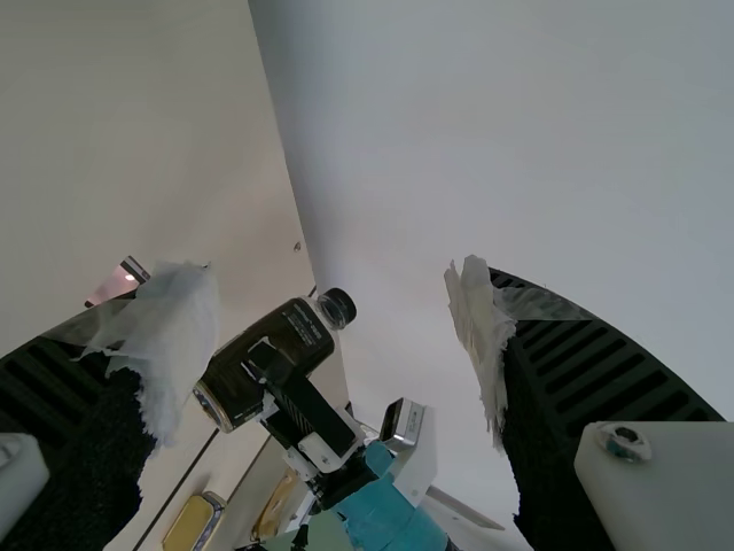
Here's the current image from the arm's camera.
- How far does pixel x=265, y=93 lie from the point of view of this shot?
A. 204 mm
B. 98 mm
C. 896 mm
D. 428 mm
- D
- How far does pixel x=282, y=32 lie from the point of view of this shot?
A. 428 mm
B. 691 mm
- A
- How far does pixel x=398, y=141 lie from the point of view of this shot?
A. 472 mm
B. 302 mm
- A
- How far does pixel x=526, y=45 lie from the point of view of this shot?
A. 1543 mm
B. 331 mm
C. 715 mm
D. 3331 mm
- B
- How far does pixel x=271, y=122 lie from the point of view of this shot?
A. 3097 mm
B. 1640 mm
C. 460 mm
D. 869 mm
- C
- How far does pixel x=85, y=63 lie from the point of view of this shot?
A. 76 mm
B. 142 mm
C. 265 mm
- C
